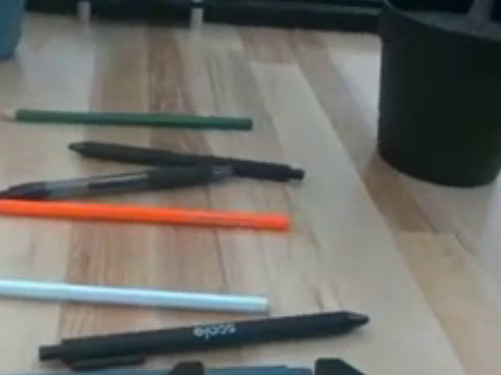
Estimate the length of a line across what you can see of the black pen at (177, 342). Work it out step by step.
Actual span ≈ 14.6 cm
Endpoints: (40, 358), (367, 322)
Apparent span = √((367 - 40)² + (358 - 322)²) = 329 px
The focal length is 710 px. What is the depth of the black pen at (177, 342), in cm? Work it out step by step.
Depth = focal length × actual span / apparent span = 710 × 14.6 / 329 = 31.5 cm
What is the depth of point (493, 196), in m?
0.444
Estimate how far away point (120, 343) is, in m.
0.292
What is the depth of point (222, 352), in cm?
30.3
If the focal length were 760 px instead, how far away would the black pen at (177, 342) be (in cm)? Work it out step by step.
Depth = focal length × actual span / apparent span = 760 × 14.6 / 329 = 33.7 cm
